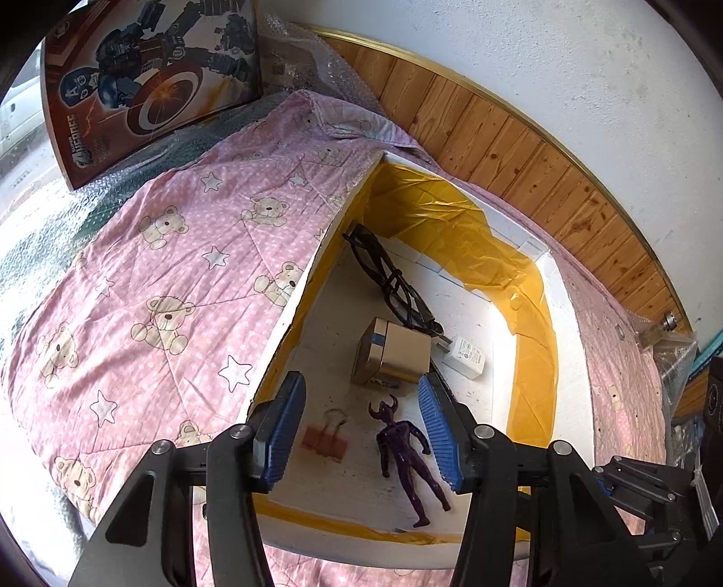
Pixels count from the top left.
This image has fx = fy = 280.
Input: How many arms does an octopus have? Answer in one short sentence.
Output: An octopus has eight arms.
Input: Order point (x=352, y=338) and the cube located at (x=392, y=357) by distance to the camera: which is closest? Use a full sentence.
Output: In this photo, of point (x=352, y=338) and the cube located at (x=392, y=357), the one closer to the camera is the cube located at (x=392, y=357).
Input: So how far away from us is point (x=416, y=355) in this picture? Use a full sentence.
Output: Point (x=416, y=355) is at a depth of 8.6 in.
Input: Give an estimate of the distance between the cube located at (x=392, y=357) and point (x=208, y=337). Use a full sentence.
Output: The 3D distance between the cube located at (x=392, y=357) and point (x=208, y=337) comes to 6.1 in.
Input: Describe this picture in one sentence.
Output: A black gripper with blue pads reaches over an open white box lined with yellow tape, which holds a few small items and sits on a pink quilt with teddy bears and stars.
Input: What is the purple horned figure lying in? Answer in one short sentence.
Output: The purple horned figure is lying in the open white box.
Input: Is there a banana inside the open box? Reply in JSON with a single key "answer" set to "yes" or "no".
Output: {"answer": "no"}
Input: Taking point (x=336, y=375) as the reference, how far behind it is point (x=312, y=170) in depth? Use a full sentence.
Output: The distance from the camera to point (x=312, y=170) exceeds that to point (x=336, y=375) by 6.2 in.
